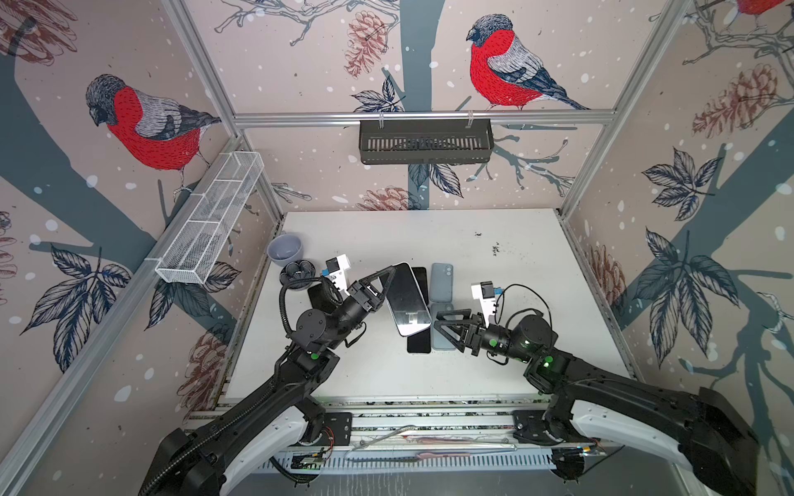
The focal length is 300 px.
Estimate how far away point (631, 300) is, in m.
0.907
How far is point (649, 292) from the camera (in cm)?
83.6
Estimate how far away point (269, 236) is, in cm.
124.8
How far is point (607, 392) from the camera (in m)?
0.515
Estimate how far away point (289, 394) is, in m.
0.525
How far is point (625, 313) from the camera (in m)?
0.942
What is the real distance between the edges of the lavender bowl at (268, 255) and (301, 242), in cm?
11.8
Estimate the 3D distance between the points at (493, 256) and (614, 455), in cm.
62.4
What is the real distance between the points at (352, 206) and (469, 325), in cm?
82.5
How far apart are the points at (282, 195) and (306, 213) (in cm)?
11.8
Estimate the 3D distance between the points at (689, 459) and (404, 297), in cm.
51.4
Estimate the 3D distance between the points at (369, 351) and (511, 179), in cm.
82.9
